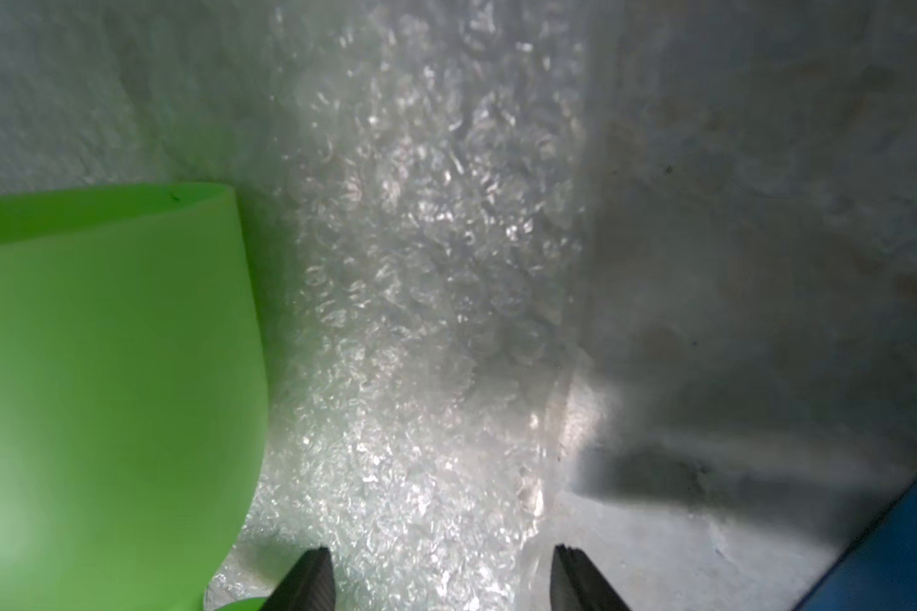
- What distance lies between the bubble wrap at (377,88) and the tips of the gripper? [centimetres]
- 10.1 cm
